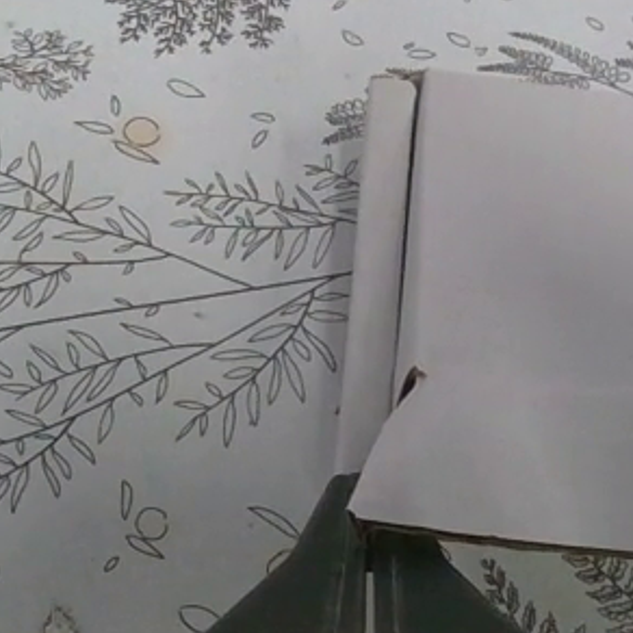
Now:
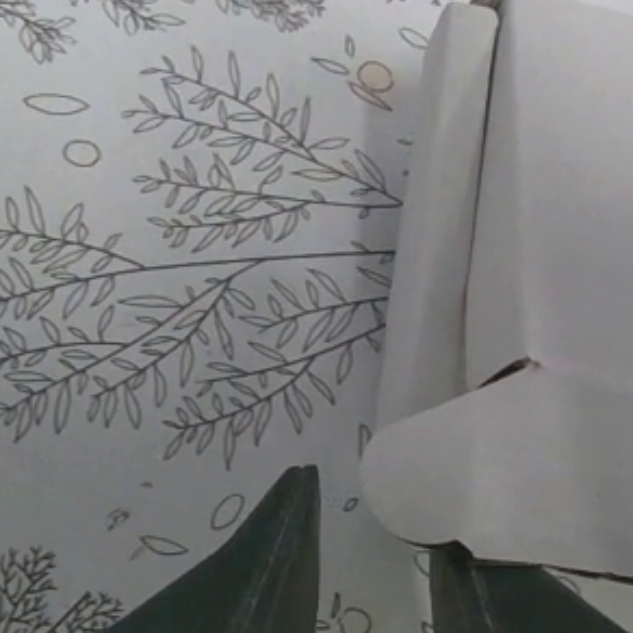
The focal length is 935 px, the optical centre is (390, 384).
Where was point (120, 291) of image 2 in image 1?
out of view
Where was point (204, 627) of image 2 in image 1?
on the gripper
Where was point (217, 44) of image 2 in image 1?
out of view
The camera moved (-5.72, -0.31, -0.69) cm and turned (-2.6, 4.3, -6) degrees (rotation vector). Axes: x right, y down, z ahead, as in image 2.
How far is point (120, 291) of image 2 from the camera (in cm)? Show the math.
Match in image 1: out of view, so can't triangulate
Depth ≈ 16.9 cm
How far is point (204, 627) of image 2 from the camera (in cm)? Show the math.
Match in image 1: it moves with the camera, so can't triangulate
Depth ≈ 8.8 cm
